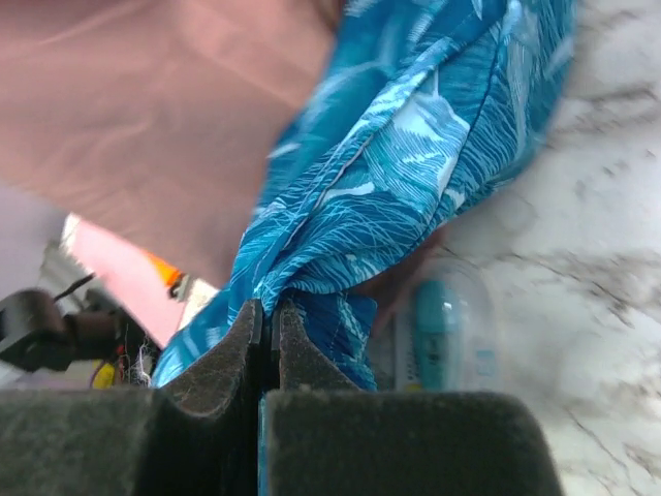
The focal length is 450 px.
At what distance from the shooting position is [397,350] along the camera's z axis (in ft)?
1.070

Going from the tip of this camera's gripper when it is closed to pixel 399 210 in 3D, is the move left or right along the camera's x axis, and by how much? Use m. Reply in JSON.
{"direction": "right", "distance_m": 0.041}

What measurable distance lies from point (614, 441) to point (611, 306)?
0.075 metres

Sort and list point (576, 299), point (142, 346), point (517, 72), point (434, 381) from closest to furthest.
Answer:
point (517, 72), point (576, 299), point (434, 381), point (142, 346)

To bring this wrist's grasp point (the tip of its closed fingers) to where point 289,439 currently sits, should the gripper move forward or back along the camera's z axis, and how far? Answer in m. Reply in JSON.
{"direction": "back", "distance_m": 0.117}

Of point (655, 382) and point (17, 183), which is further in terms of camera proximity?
point (655, 382)

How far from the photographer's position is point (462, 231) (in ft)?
1.059

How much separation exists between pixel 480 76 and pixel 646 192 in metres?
0.162

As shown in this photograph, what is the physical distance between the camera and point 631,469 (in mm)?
255

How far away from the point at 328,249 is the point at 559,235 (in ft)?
0.659

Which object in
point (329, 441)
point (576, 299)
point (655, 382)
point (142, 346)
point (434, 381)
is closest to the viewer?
point (329, 441)

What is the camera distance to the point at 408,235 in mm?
154

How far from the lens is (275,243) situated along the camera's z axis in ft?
0.488

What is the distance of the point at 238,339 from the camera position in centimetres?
10.4

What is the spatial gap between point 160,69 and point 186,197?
0.085m

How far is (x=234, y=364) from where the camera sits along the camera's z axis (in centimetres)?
8.8

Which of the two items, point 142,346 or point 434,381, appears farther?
point 142,346

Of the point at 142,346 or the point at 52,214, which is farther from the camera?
the point at 52,214

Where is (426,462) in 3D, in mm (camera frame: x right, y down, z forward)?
(6, 15, 31)

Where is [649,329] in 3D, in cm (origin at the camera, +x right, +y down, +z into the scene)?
(17.3, 4.4, 25.8)

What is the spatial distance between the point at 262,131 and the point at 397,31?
118 mm

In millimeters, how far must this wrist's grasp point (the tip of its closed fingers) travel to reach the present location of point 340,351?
26

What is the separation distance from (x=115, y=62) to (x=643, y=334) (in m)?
0.343

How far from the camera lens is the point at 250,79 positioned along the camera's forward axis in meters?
0.323

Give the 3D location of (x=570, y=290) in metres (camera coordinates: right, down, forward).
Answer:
(0.144, 0.026, 0.281)

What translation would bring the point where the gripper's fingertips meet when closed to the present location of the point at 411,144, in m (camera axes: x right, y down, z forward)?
(0.047, -0.056, 0.012)

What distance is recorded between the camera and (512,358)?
0.295m
